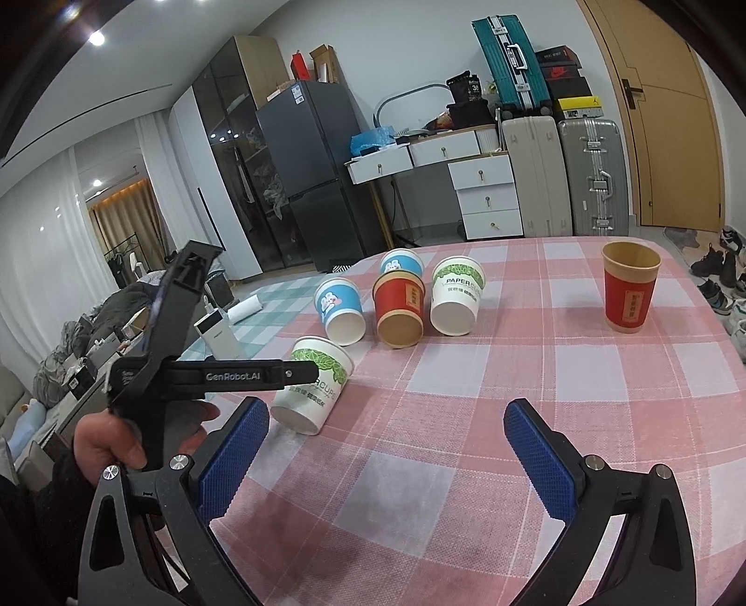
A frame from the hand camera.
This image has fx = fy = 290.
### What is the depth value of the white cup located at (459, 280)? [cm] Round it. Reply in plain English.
The range from the camera to the white cup located at (459, 280) is 33 cm.

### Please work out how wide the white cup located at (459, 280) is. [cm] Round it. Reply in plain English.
The span of the white cup located at (459, 280) from edge to edge is 6 cm.

